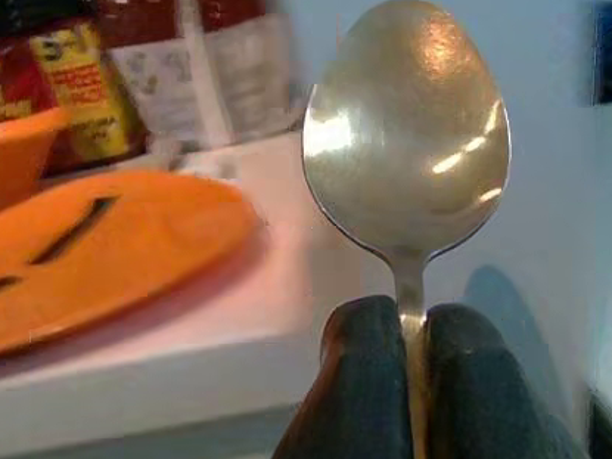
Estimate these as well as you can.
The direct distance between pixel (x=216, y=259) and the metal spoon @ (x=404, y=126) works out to 0.177 m.
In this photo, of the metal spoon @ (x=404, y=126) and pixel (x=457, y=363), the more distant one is the metal spoon @ (x=404, y=126).
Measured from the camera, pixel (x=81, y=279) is 0.304 m away.
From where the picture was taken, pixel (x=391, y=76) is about 0.124 m away.
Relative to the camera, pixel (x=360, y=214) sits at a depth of 0.120 m.
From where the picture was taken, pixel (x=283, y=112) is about 0.549 m away.
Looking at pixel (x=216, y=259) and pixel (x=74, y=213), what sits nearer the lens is pixel (x=216, y=259).
